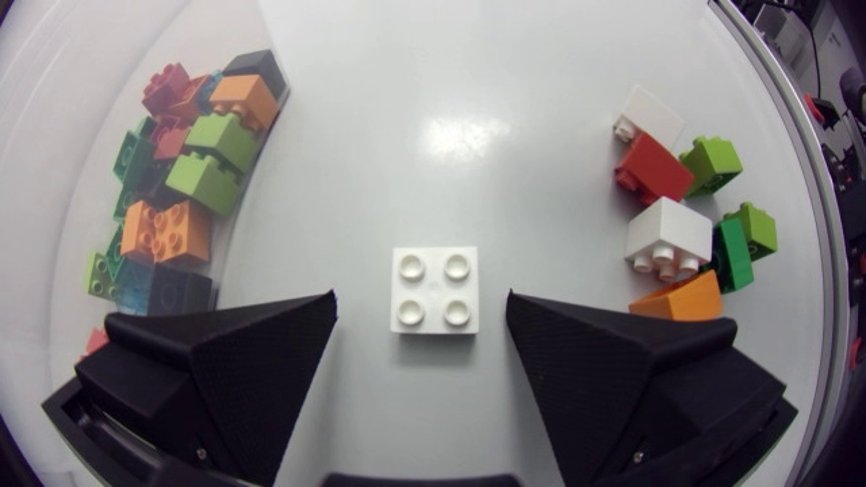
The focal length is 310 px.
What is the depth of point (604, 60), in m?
0.16
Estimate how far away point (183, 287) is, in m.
0.11
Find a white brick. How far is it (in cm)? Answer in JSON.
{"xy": [433, 287], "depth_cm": 10.6}
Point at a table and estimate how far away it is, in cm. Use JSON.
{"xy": [447, 122], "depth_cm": 15.4}
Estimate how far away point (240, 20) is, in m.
0.11
